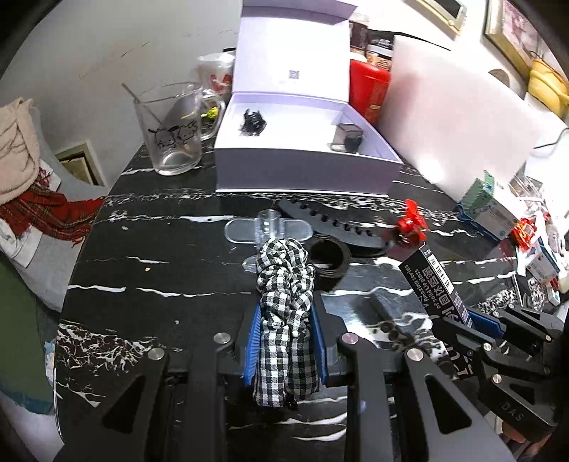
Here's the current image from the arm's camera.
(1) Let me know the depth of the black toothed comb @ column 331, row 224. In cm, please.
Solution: 21.0 cm, roughly.
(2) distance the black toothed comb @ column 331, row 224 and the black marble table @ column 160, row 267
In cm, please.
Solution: Close to 16.8 cm.
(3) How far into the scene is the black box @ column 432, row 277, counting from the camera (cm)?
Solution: Somewhere near 12.8 cm.
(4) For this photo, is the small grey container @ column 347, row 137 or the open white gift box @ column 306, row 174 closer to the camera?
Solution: The open white gift box is nearer the lens.
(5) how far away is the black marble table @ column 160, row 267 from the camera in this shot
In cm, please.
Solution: Somewhere near 17.8 cm.
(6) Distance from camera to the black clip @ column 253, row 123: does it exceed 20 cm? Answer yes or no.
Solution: yes
